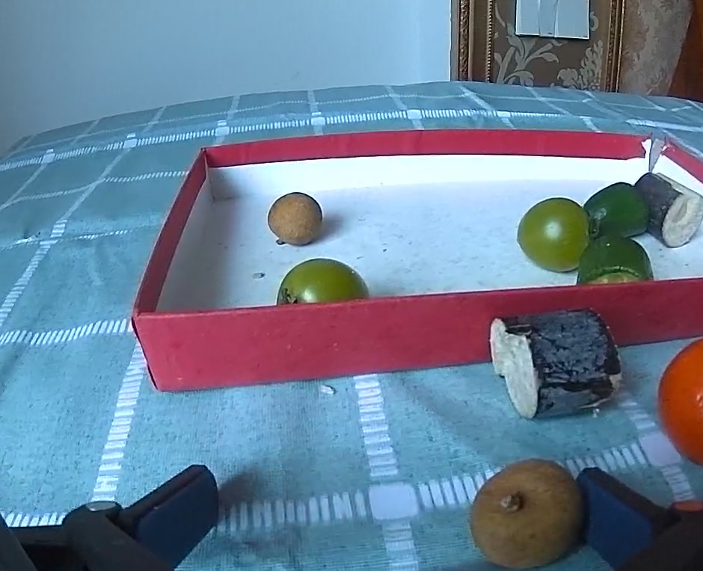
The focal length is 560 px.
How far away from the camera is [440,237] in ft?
0.933

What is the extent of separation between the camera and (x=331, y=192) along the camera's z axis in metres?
0.338

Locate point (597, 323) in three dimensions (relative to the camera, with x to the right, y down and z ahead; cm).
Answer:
(7.7, 1.1, 16.4)

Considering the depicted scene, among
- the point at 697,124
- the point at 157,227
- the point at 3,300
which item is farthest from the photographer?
the point at 697,124

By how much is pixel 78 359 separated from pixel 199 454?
8.3 cm

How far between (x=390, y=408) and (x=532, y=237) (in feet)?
0.370

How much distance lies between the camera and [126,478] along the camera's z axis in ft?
0.526

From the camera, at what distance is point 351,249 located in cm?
27.3

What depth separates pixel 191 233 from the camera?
27.6 cm

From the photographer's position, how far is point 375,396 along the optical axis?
18.8cm

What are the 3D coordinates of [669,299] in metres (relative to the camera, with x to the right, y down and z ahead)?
(0.119, 0.003, 0.186)

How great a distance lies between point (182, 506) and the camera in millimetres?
119

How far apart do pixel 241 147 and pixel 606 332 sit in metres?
0.246

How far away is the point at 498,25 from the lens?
855 mm

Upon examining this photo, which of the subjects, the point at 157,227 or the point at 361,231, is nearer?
the point at 361,231

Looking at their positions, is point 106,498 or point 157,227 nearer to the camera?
point 106,498

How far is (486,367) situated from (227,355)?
92mm
